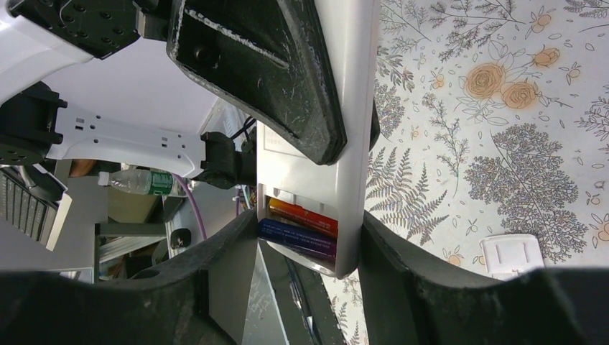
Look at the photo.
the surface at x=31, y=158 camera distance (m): 0.357
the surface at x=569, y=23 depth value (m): 0.285
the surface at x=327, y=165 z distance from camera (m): 0.117
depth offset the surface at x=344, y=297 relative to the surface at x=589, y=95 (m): 0.173
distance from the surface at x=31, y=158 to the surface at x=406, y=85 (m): 0.465
